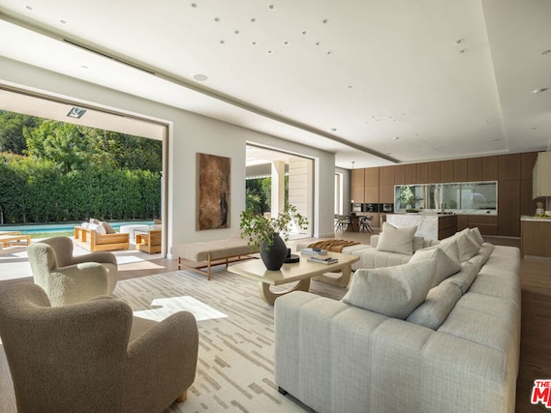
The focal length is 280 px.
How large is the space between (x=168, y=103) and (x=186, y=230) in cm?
260

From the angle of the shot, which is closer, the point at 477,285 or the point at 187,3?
the point at 477,285

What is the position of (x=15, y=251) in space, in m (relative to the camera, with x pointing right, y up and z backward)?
(-5.68, -1.00, -5.92)

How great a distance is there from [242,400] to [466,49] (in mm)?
4597

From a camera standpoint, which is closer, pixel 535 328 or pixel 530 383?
pixel 530 383

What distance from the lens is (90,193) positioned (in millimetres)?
11045

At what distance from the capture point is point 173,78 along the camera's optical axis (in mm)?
4463

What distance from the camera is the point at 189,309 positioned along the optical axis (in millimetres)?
3002

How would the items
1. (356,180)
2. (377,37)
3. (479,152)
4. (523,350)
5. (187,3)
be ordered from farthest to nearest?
1. (356,180)
2. (479,152)
3. (377,37)
4. (187,3)
5. (523,350)

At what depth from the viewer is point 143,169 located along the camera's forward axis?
13.4 meters

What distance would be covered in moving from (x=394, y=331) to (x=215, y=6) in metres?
3.25

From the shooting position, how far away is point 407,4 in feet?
9.29

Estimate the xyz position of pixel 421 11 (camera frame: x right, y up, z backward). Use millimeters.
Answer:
(1516, 2036, -2936)

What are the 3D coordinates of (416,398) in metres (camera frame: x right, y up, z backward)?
(0.58, -0.79, -1.15)

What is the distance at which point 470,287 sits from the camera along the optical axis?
6.74ft

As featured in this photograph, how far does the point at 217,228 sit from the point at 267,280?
403 cm

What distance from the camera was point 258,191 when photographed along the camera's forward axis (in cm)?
1738

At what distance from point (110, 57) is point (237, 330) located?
384cm

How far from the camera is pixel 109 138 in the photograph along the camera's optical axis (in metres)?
12.7

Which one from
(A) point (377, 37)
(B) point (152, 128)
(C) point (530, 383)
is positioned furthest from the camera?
(B) point (152, 128)

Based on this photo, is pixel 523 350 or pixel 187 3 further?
pixel 187 3

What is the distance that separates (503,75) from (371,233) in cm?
782

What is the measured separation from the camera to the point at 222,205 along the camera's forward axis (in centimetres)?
660
